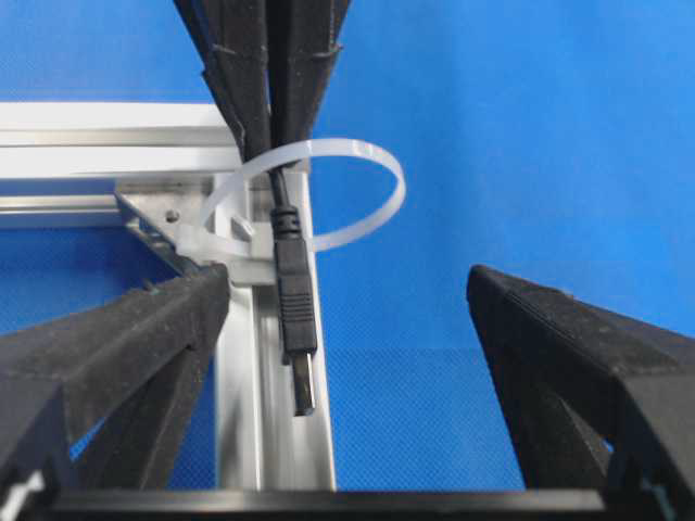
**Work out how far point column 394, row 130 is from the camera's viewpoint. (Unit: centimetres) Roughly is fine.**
27 cm

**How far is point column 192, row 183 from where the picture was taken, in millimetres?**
218 mm

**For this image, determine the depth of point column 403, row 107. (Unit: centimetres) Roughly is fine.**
28 cm

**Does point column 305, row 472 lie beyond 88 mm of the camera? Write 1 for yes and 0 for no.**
1

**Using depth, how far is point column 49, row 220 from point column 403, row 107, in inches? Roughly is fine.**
6 in

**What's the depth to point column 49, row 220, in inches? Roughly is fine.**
9 in

